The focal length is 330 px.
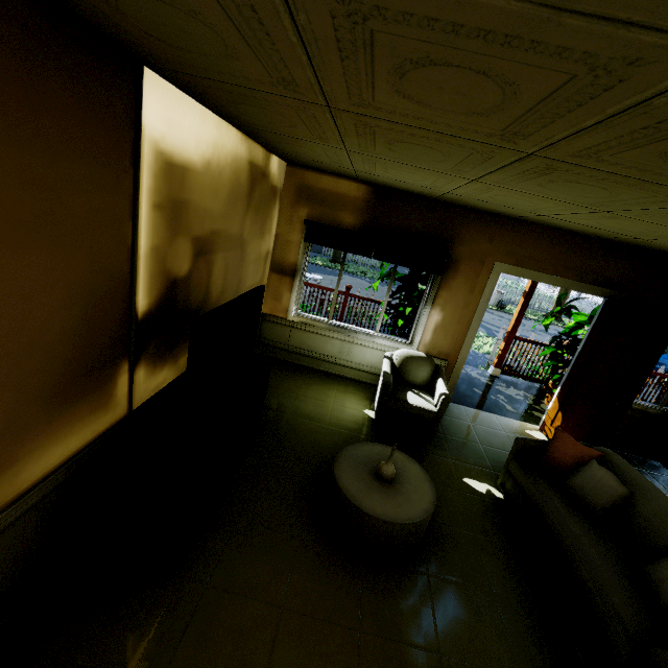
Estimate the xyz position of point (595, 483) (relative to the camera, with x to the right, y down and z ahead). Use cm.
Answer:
(225, 129, 287)

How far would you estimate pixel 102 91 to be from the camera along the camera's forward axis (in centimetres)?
152

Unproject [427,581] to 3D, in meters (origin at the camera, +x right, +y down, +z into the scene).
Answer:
(0.69, 1.82, 2.46)

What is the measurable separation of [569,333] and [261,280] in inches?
205

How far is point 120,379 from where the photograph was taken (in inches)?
85.7

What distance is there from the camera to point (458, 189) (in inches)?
123

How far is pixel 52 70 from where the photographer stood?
1.29m

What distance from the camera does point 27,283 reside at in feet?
4.62

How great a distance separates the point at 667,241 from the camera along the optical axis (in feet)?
10.4

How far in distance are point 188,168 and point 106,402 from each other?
5.40ft

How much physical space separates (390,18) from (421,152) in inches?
54.3

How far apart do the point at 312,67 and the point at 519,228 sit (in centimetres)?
398

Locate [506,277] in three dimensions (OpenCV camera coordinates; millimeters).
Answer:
(22142, -7292, 42812)

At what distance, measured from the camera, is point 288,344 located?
17.1 ft

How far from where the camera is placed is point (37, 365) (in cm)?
155

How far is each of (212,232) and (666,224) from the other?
3511mm

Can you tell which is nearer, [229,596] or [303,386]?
[229,596]

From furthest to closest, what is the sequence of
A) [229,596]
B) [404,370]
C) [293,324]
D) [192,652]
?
1. [293,324]
2. [404,370]
3. [229,596]
4. [192,652]

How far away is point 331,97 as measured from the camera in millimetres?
1502

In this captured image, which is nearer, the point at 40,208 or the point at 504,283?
the point at 40,208

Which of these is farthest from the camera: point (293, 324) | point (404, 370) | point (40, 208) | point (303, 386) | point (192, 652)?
point (293, 324)

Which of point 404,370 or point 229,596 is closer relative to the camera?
point 229,596

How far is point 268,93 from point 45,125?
0.96 meters
